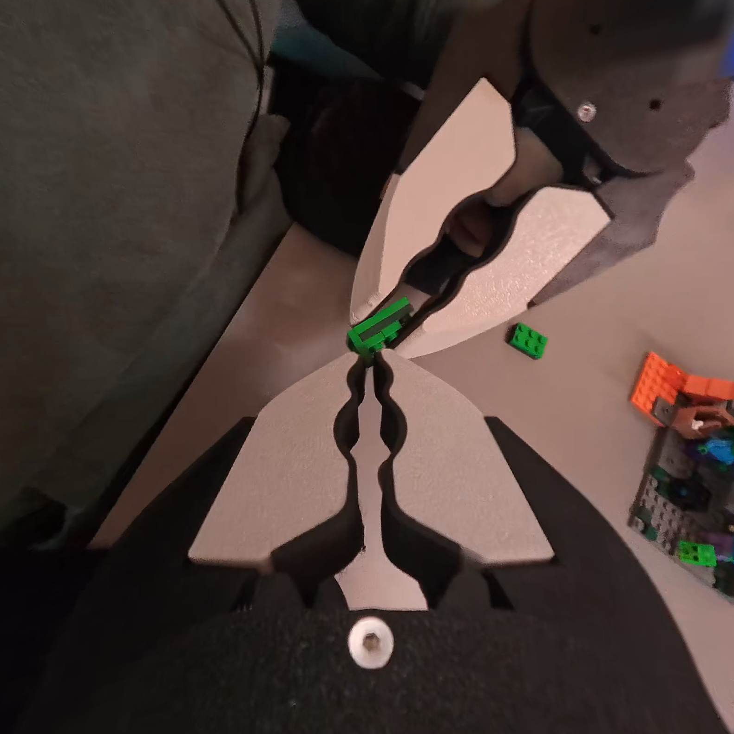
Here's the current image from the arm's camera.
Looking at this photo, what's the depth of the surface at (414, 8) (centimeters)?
21.1 cm

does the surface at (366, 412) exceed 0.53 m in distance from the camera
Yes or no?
No

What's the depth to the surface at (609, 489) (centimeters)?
24.6 cm

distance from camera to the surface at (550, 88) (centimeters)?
12.3 cm

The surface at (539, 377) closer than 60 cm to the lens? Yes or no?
Yes

